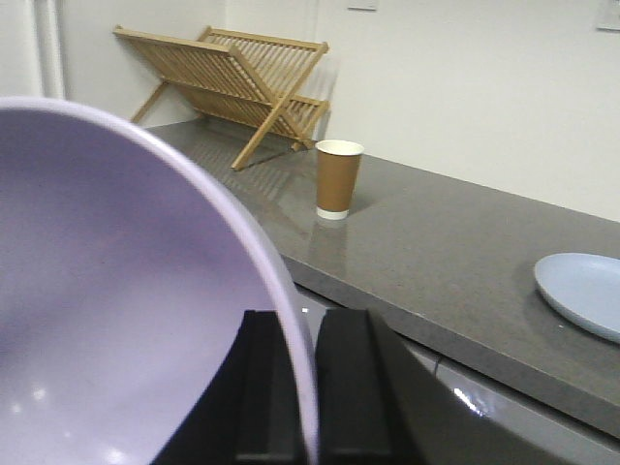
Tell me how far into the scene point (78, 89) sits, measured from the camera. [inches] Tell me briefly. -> Approximately 46.7 inches.
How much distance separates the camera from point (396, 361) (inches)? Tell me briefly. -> 3.6 inches.
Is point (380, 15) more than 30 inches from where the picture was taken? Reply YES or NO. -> YES
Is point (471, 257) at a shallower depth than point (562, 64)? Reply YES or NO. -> YES
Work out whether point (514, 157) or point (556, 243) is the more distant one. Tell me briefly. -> Point (514, 157) sits farther back.
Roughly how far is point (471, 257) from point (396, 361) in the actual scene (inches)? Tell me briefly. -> It's about 29.1 inches.
